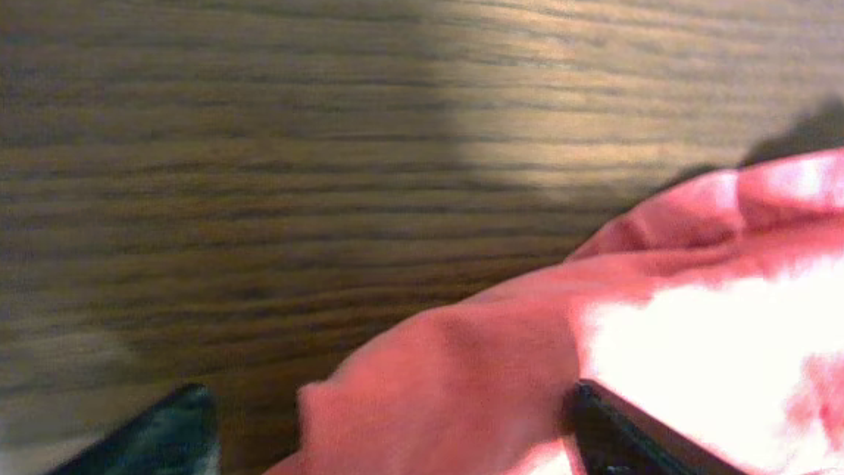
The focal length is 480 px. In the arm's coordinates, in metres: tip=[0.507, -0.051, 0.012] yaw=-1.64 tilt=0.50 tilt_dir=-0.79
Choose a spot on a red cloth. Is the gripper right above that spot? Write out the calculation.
Red cloth: pixel (460, 399)
Spot straight below the gripper: (385, 406)
Gap right in the image ~ 0.011 m
Gap up in the image ~ 0.005 m
Image right, in the arm's axes = (cos(yaw), sin(yaw)) = (cos(-1.64), sin(-1.64)) = (-0.069, -0.998)
Image up, in the arm's axes = (-sin(yaw), cos(yaw)) = (0.998, -0.069)
Move = gap right * image right + gap up * image up = 0.011 * (-0.069, -0.998) + 0.005 * (0.998, -0.069) = (0.004, -0.011) m
Target = tip + move = (0.507, -0.051) + (0.004, -0.011) = (0.511, -0.062) m
Length of the move = sqrt(0.004**2 + (-0.011)**2) = 0.012 m
Lined up (within 0.02 m)? 0.012 < 0.02, so yes
